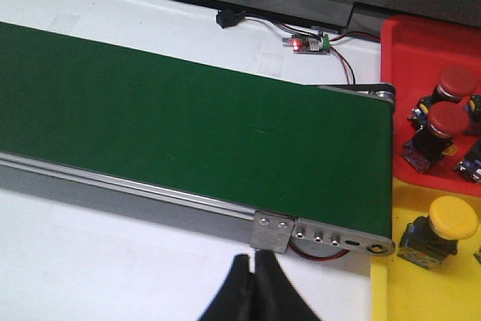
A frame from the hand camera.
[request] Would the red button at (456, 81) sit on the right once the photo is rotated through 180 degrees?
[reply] No
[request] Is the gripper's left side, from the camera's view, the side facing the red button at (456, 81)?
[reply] No
